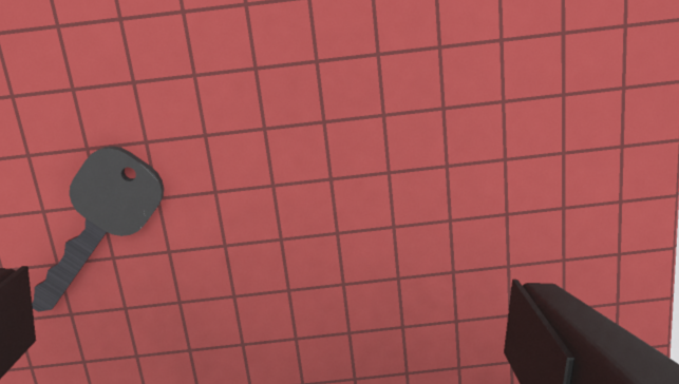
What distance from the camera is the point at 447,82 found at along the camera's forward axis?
0.544 ft

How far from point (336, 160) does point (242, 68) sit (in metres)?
0.036

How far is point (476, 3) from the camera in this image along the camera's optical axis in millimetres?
160

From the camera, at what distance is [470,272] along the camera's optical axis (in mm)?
182

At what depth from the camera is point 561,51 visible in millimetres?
164

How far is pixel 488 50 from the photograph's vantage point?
0.537ft

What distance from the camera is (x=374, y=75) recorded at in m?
0.165

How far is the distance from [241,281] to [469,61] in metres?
0.090

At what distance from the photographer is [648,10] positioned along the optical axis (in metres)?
0.161

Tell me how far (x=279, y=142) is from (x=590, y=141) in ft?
0.283

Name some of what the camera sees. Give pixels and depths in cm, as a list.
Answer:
- key (101, 212): 17.1 cm

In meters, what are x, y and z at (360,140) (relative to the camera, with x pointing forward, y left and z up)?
(0.170, -0.006, 0.014)

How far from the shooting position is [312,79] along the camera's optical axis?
165 millimetres

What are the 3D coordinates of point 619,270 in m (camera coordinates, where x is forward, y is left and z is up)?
(0.183, -0.083, -0.023)

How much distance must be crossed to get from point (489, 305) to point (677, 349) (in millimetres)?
1124
